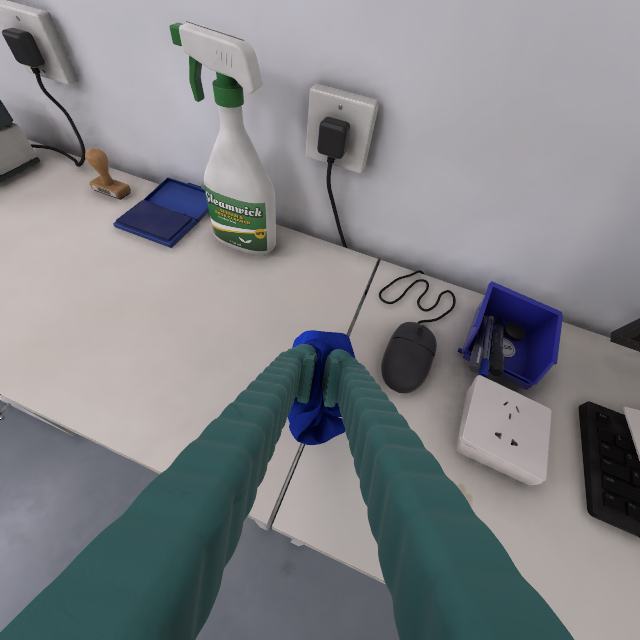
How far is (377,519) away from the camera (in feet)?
0.378

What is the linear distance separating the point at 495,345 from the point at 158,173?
64.9 cm

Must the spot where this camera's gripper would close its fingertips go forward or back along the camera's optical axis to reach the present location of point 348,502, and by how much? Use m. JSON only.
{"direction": "forward", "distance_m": 0.031}

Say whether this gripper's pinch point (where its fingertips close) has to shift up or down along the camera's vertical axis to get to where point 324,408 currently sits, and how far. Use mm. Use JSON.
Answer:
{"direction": "down", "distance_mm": 32}

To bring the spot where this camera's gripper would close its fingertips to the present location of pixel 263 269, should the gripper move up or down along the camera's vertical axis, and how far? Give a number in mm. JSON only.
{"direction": "up", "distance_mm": 130}

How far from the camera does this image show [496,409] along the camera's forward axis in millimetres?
357

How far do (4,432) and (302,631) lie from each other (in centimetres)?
106.4

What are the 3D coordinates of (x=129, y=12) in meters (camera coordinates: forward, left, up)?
(0.417, 0.247, 0.399)

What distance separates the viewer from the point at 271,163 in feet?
1.655

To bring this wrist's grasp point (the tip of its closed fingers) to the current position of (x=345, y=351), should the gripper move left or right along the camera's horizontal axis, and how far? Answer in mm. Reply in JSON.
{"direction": "right", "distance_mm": 24}

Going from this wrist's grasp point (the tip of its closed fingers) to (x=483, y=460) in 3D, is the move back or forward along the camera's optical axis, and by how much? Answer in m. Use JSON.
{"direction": "forward", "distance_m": 0.052}

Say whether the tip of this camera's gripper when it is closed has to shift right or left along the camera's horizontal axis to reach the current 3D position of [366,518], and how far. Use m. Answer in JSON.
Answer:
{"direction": "right", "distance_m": 0.047}

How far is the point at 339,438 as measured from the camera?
366 millimetres

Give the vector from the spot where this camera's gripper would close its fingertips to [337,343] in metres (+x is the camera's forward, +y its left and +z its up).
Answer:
(0.017, -0.018, 0.027)

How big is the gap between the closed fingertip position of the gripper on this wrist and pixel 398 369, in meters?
0.137

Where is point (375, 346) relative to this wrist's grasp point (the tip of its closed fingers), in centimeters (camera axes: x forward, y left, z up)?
(14.5, -7.7, 1.3)

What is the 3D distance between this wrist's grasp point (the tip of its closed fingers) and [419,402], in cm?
17.0

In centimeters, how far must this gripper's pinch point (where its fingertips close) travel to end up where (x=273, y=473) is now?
12.8

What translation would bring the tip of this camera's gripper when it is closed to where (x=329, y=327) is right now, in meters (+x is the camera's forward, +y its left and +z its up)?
(0.156, -0.014, 0.039)

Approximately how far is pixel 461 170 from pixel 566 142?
0.107 metres
